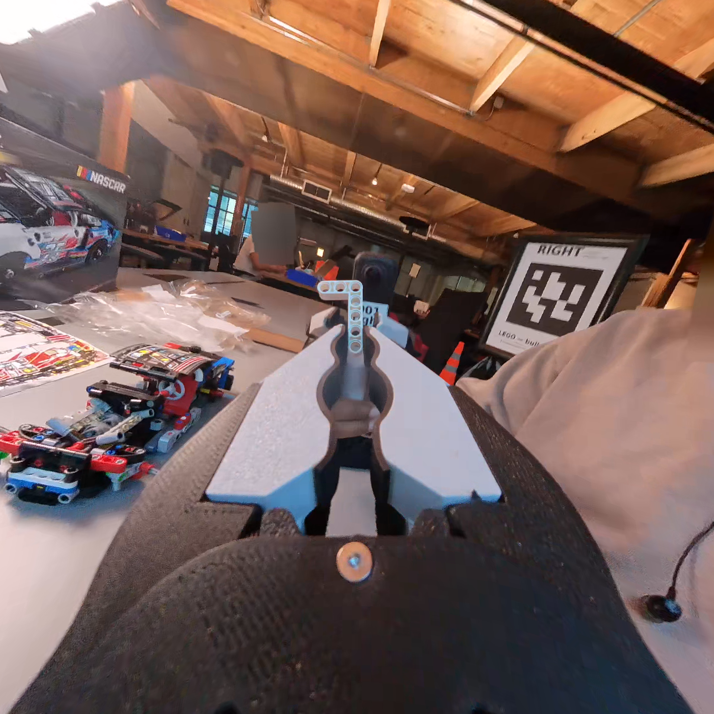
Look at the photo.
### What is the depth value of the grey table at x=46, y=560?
roughly 17.1cm

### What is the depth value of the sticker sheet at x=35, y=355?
roughly 34.9cm

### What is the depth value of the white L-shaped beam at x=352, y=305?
roughly 15.2cm

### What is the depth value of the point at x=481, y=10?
roughly 218.6cm

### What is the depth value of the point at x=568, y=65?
roughly 277.1cm

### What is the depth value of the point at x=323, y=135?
roughly 388.4cm

